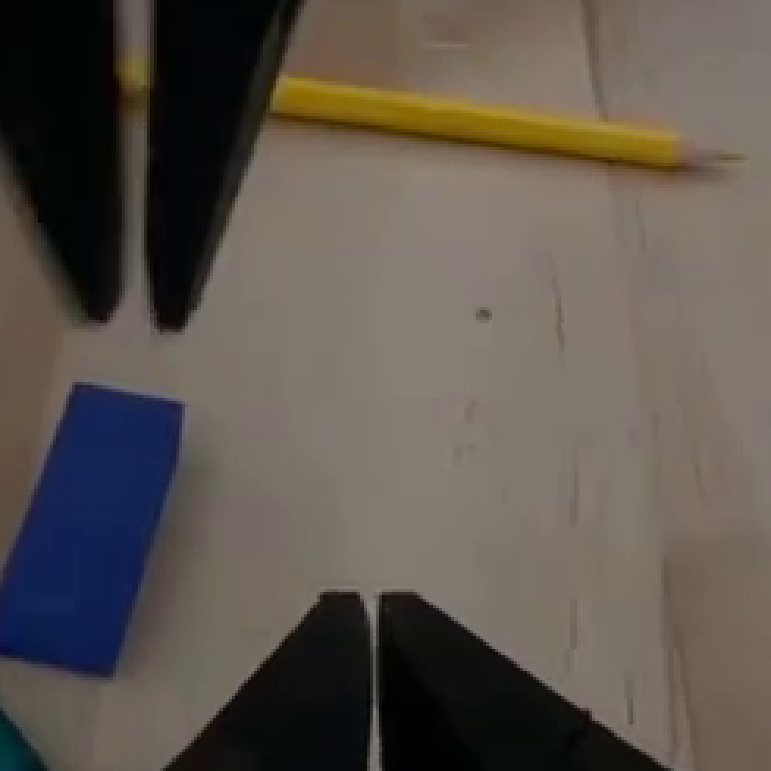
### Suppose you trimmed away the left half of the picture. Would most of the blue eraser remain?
no

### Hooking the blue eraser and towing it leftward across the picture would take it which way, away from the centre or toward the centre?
away from the centre

